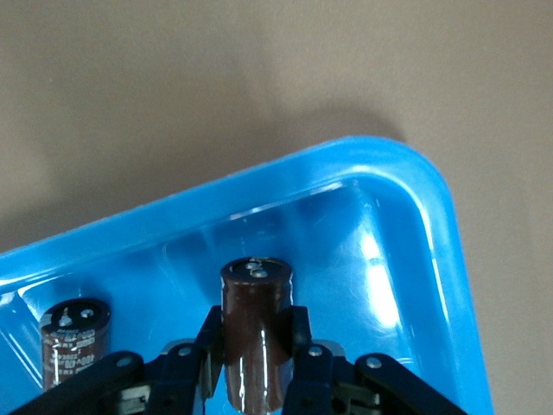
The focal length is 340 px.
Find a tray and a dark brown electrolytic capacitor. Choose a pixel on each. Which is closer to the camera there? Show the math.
Tray: pixel (354, 211), depth ≈ 15.4 cm
Dark brown electrolytic capacitor: pixel (256, 283), depth ≈ 12.5 cm
Depths: 12.5 < 15.4
Answer: dark brown electrolytic capacitor
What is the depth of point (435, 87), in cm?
13.8
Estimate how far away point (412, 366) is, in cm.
17.8
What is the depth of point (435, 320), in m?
0.14
